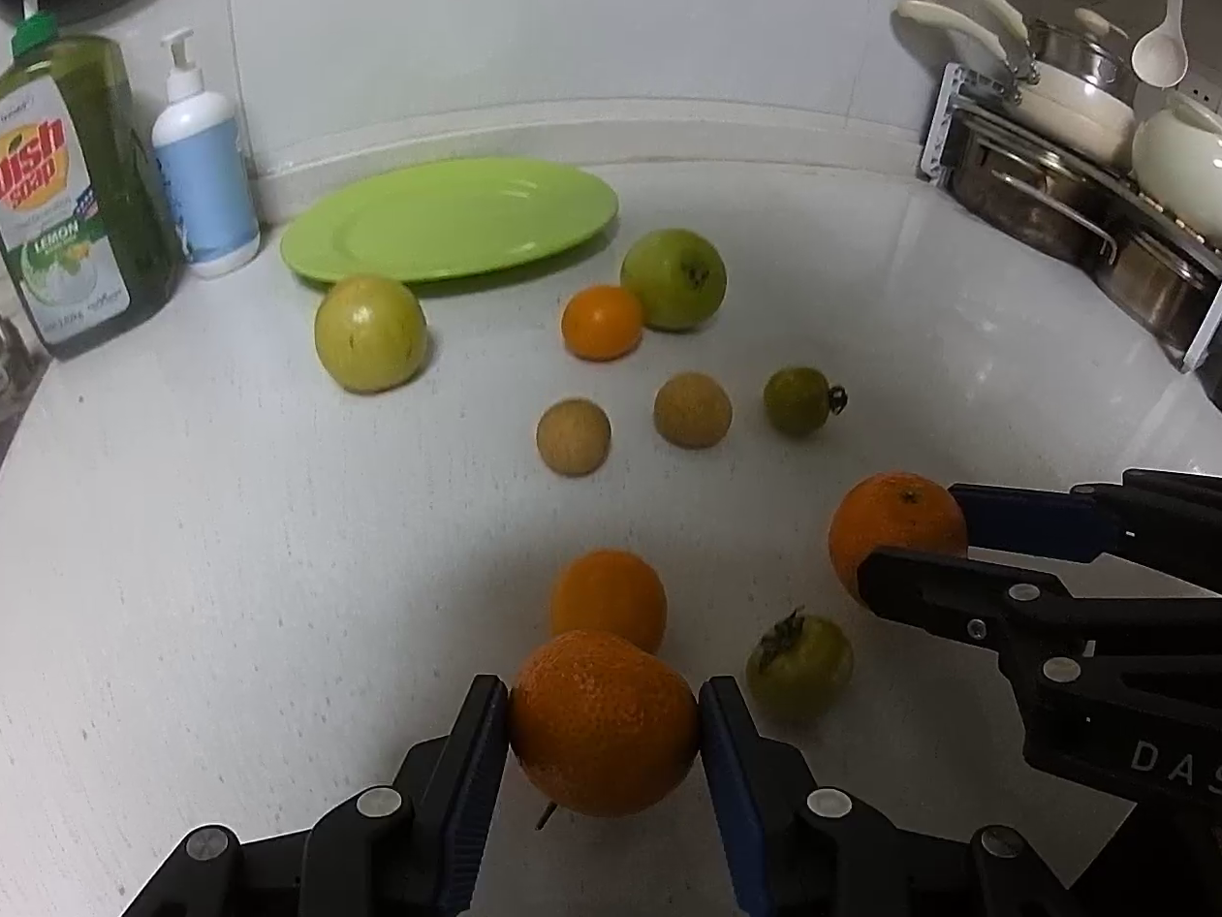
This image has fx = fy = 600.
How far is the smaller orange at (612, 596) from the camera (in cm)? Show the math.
Physical span: about 3.1 cm
Endpoints: (553, 586), (667, 607)
Span in the image = sqrt((667 - 553)^2 + (607 - 586)^2) = 116 px
Depth = focal length * physical span / span in the image = 600 * 3.1 / 116 = 16.0 cm
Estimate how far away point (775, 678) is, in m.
0.144
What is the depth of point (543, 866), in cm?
13.2
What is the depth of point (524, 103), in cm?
40.0
